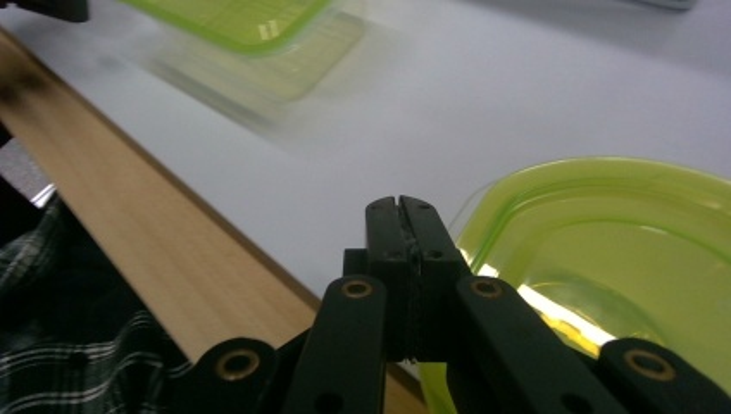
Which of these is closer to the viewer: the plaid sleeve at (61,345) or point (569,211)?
That's point (569,211).

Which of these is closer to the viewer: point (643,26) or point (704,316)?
That's point (704,316).

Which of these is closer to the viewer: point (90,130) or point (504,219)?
That's point (504,219).

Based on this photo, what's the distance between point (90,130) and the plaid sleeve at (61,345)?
Just about 15.5 cm.

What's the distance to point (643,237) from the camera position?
The camera is 16.1 cm from point (643,237).

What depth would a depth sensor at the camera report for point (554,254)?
About 16.7 cm from the camera.

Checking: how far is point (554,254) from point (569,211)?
About 2.2 cm apart.

